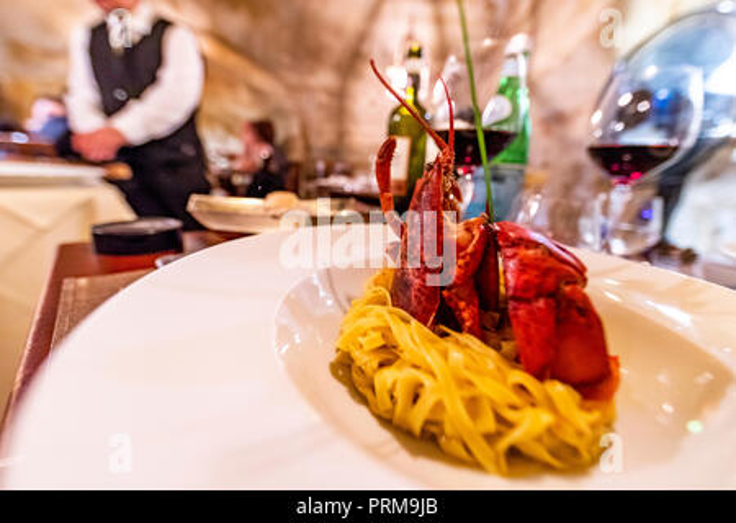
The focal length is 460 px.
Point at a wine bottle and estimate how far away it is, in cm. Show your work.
Pixel: (408, 133)
Endpoints: (403, 210), (414, 40)
Size in pixels = sqrt((414 - 403)**2 + (210 - 40)**2) = 170 px
Actual size ~ 27.2 cm
Depth = focal length * actual size / size in pixels = 460 * 27.2 / 170 = 73.6 cm
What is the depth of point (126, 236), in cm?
53.6
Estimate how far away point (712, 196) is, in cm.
89.9
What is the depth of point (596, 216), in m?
0.602
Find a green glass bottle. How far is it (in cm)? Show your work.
Pixel: (517, 120)
Endpoints: (506, 218), (520, 35)
Size in pixels = sqrt((520 - 506)**2 + (218 - 35)**2) = 184 px
Actual size ~ 27.9 cm
Depth = focal length * actual size / size in pixels = 460 * 27.9 / 184 = 69.8 cm
